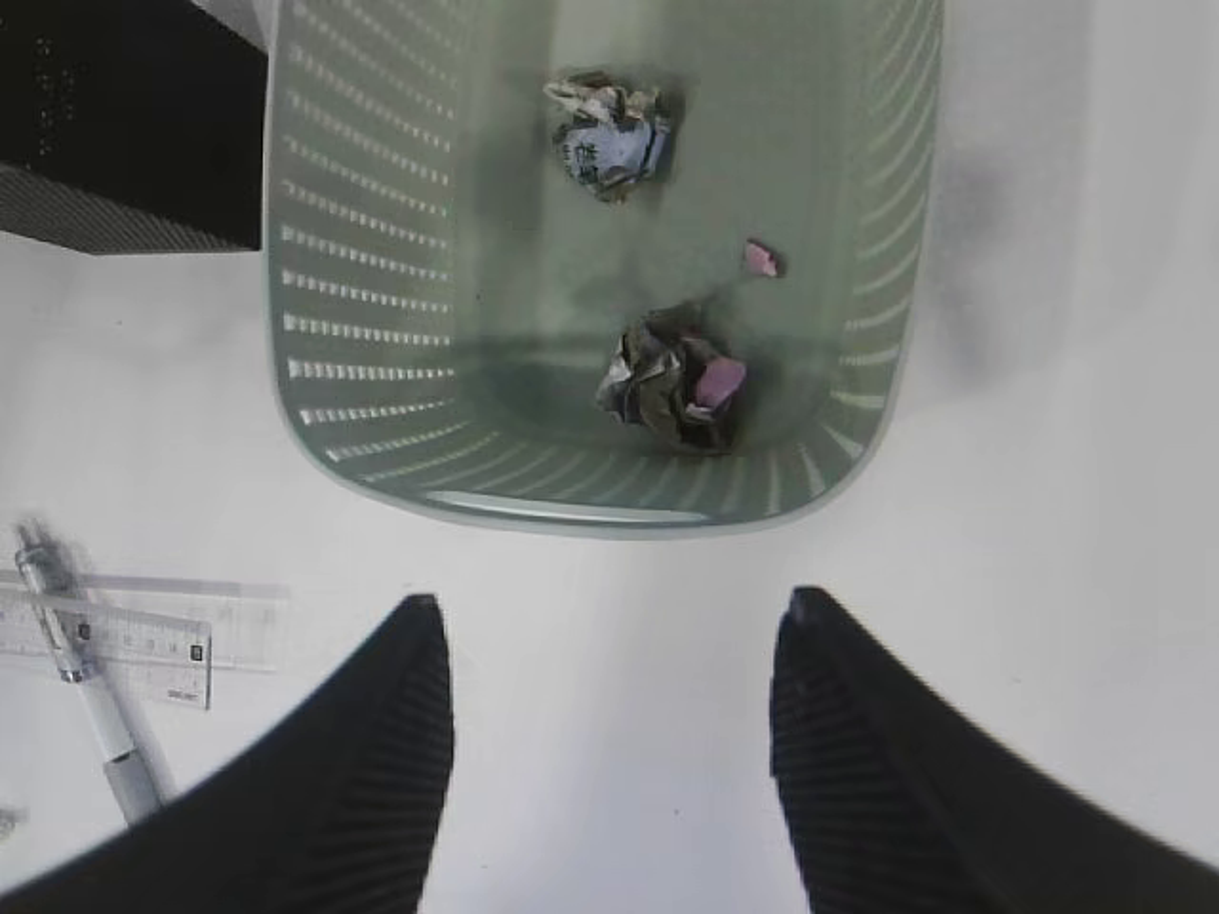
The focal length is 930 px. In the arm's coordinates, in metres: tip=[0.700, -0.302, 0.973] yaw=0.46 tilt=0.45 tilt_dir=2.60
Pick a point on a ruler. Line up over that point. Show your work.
Ruler: at (155, 655)
Spot straight below the gripper: (694, 516)
Gap right in the picture ~ -0.205 m
Gap up in the picture ~ -0.070 m
Picture right, in the arm's axes = (cos(yaw), sin(yaw)) = (cos(0.46), sin(0.46)) = (0.896, 0.444)
Picture up, in the arm's axes = (-sin(yaw), cos(yaw)) = (-0.444, 0.896)
Move = gap right * picture right + gap up * picture up = -0.205 * (0.896, 0.444) + (-0.070) * (-0.444, 0.896) = (-0.153, -0.154) m
New position = tip + move = (0.700, -0.302) + (-0.153, -0.154) = (0.547, -0.456) m
Distance to move = sqrt((-0.153)**2 + (-0.154)**2) = 0.217 m
Lined up before moving (within 0.02 m)? 0.217 >= 0.02, so no
